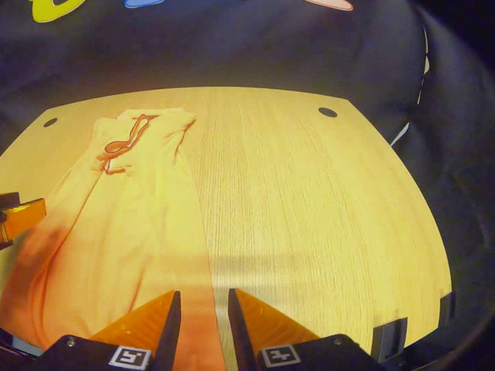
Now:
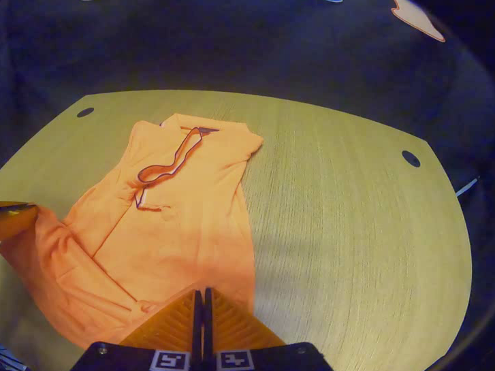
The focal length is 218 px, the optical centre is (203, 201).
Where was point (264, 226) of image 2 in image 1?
[201, 168]
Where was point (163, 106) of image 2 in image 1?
[116, 107]
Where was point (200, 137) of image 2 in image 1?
[147, 121]
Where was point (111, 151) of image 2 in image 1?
[79, 144]
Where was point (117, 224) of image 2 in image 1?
[94, 187]
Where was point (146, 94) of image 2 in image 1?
[99, 101]
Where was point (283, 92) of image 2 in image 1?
[212, 81]
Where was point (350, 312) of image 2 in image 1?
[288, 215]
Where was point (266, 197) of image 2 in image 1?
[201, 151]
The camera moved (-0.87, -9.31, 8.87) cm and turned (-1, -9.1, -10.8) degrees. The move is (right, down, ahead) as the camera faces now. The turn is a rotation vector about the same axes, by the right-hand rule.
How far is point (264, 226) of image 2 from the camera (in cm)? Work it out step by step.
Match in image 1: (201, 168)
Lens distortion: too large to triangulate
Depth ≈ 24.6 cm
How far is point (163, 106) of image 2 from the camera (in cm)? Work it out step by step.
Match in image 1: (116, 107)
Lens distortion: too large to triangulate
Depth ≈ 48.4 cm
